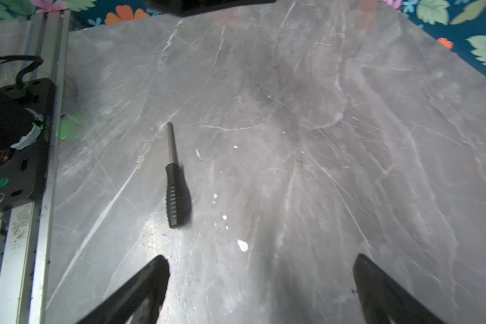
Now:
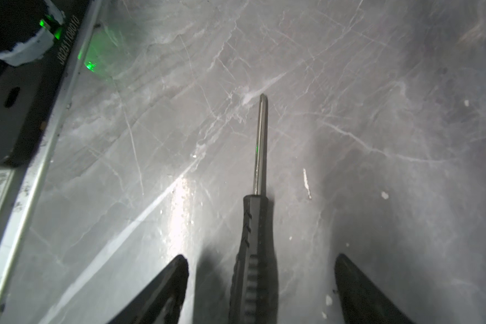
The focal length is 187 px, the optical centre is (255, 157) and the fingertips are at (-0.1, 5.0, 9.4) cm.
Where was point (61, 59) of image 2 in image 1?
[46, 139]
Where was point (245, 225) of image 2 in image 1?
[167, 177]
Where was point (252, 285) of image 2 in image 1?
[173, 199]
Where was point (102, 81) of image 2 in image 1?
[75, 143]
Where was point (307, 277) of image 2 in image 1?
[204, 191]
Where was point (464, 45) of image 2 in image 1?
[266, 71]
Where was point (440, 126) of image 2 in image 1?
[258, 110]
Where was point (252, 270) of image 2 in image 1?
[172, 191]
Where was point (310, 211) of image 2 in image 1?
[201, 165]
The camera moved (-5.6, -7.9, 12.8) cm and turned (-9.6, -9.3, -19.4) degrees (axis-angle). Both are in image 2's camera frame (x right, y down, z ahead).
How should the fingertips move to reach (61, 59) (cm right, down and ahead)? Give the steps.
Match in image 1: (46, 139)
Lens distortion: small
Corrected for the turn = (46, 139) rotated by (9.6, 9.3, 19.4) degrees = (115, 54)
Disparity in x = 115 - 61 = 54 px
Pixels from centre = 115 - 255 = -140 px
Depth = (focal length * move right - pixels from centre * move ahead) / disparity = (187 * (-5.6) - (-140) * 12.8) / 54 = (-1047.2 - (-1792)) / 54 = 744.8 / 54 = 13.8 cm
Right of the camera: about -14.4 cm
Down from the camera: about -6.7 cm
Offset = (right, down, depth) - fingertips = (-14.4, -6.7, 13.8) - (-0.1, 5.0, 9.4) = (-14.3, -11.7, 4.4) cm
Would the fingertips close on that exact spot? no
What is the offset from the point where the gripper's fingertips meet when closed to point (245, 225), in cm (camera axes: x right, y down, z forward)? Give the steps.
Match in image 1: (167, 177)
Lens distortion: small
Corrected for the turn = (167, 177) rotated by (9.6, 9.3, 19.4) degrees = (204, 122)
Disparity in y = 122 - 225 = -103 px
Pixels from centre = 122 - 157 = -35 px
Depth = (focal length * move down - pixels from centre * move ahead) / disparity = (187 * (-7.9) - (-35) * 12.8) / (-103) = (-1477.3 - (-448)) / (-103) = -1029.3 / (-103) = 10.0 cm
Right of the camera: about -0.5 cm
Down from the camera: about 3.4 cm
Offset = (right, down, depth) - fingertips = (-0.5, 3.4, 10.0) - (-0.1, 5.0, 9.4) = (-0.4, -1.6, 0.6) cm
Would the fingertips close on that exact spot? maybe
